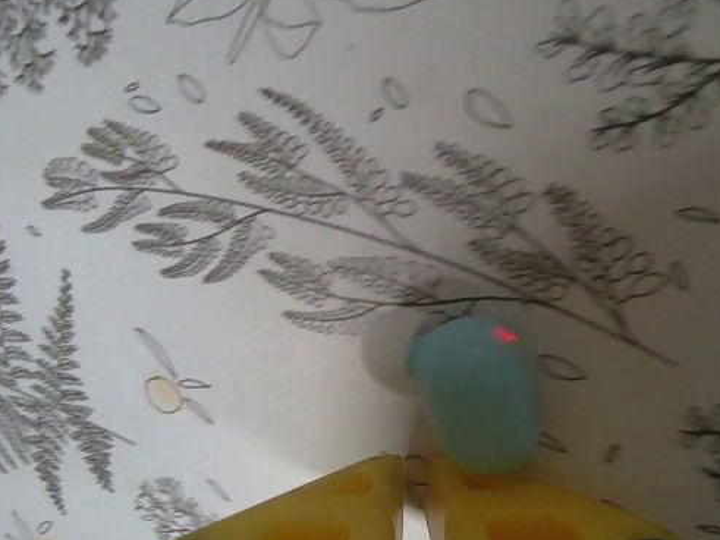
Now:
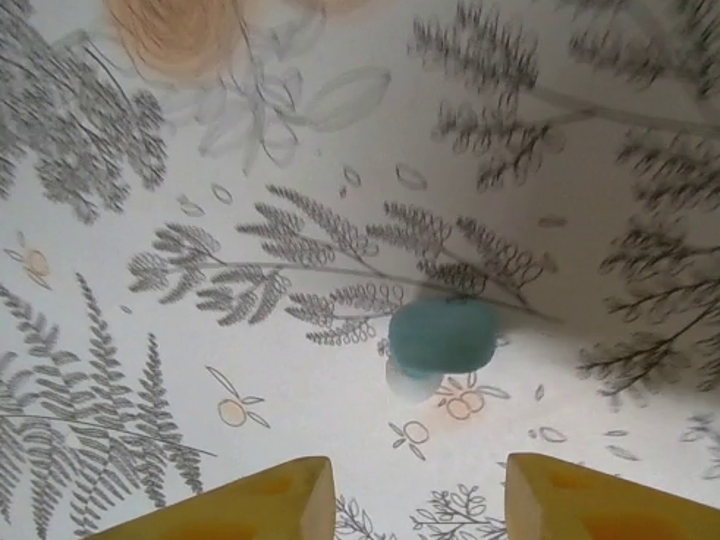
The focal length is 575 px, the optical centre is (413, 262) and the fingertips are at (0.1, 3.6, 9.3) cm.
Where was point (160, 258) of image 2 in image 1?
[89, 168]
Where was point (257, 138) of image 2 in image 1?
[256, 9]
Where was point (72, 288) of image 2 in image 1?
out of view
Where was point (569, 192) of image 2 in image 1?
out of view
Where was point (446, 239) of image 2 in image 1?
[523, 213]
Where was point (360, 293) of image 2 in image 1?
[373, 267]
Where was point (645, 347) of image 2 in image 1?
out of view
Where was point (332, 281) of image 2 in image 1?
[335, 243]
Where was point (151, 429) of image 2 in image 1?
[52, 394]
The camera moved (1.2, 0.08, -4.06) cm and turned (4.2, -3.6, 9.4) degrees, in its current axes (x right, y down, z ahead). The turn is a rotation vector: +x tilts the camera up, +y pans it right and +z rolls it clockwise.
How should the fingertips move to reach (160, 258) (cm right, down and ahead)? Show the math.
In image 1: (89, 168)
Lens distortion: small
With the camera's turn undone = (89, 168) rotated by (-4.2, 3.6, -9.4) degrees = (130, 262)
Parallax in x = 130 - 160 = -30 px
Pixels from centre = 130 - 413 = -283 px
Depth = (focal length · move right - pixels from centre · move ahead) / parallax = (575 · 1.2 - (-283) · (-4.06)) / (-30) = (690 - 1148.98) / (-30) = -458.98 / (-30) = 15.3 cm
Right of the camera = (x - centre x) · depth / focal length = (160 - 413) · 15.3 / 575 = -6.7 cm
Down from the camera = (y - centre y) · depth / focal length = (258 - 262) · 15.3 / 575 = -0.1 cm
From the fingertips = (right, down, depth) - fingertips = (-6.7, -0.1, 15.3) - (0.1, 3.6, 9.3) = (-6.8, -3.7, 6.0) cm
If I closed now, would that point be between the fingertips? no
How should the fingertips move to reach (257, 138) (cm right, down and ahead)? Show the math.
In image 1: (256, 9)
Lens distortion: small
With the camera's turn undone = (256, 9) rotated by (-4.2, 3.6, -9.4) degrees = (264, 86)
Parallax in y = 86 - 138 = -52 px
Pixels from centre = 86 - 262 = -176 px
Depth = (focal length · move down - pixels from centre · move ahead) / parallax = (575 · 0.08 - (-176) · (-4.06)) / (-52) = (46 - 714.56) / (-52) = -668.56 / (-52) = 12.9 cm
Right of the camera = (x - centre x) · depth / focal length = (257 - 413) · 12.9 / 575 = -3.5 cm
Down from the camera = (y - centre y) · depth / focal length = (138 - 262) · 12.9 / 575 = -2.8 cm
From the fingertips = (right, down, depth) - fingertips = (-3.5, -2.8, 12.9) - (0.1, 3.6, 9.3) = (-3.6, -6.4, 3.6) cm
If I closed now, would that point be between the fingertips? no
